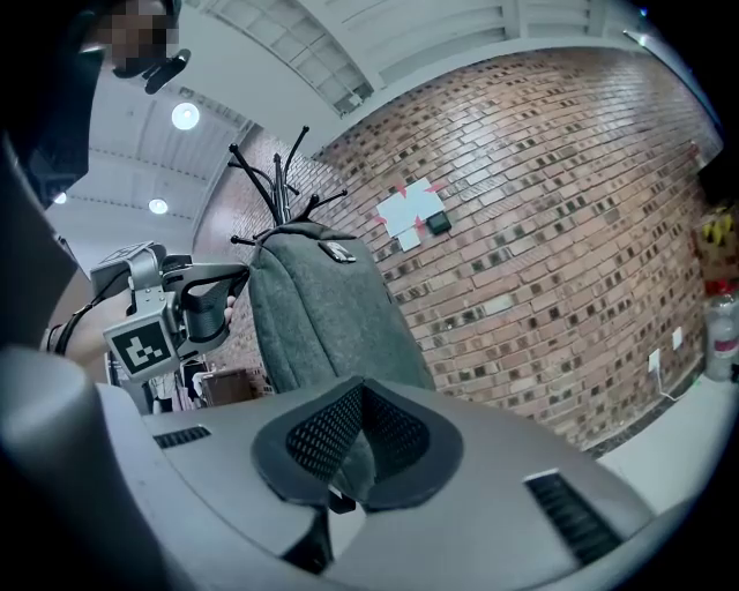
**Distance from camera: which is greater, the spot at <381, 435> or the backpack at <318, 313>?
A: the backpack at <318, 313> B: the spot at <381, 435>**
A

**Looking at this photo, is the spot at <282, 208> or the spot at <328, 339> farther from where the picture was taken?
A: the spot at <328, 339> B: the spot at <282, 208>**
B

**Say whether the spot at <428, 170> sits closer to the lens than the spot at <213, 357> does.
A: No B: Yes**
B

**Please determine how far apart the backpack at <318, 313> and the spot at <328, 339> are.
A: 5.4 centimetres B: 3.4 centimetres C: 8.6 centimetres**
B

